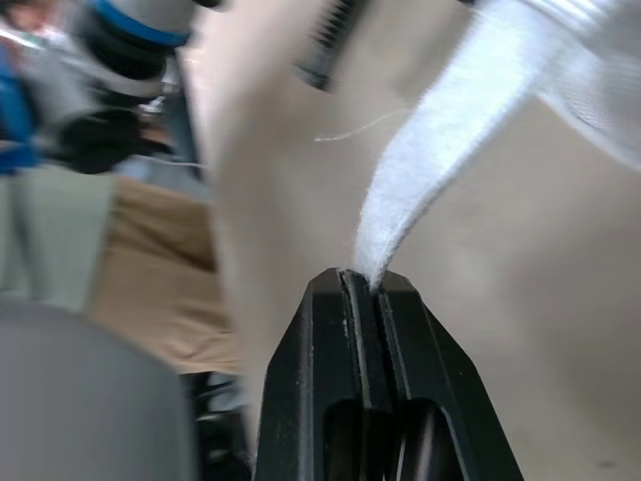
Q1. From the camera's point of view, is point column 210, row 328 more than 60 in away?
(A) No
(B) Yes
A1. A

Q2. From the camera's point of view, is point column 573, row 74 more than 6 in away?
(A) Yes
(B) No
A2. B

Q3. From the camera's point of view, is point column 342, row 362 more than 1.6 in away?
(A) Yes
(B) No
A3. A

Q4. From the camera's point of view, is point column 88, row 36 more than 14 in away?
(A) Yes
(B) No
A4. B

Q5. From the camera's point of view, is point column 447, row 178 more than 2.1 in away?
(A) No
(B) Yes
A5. B

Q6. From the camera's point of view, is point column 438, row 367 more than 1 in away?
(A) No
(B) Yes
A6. B

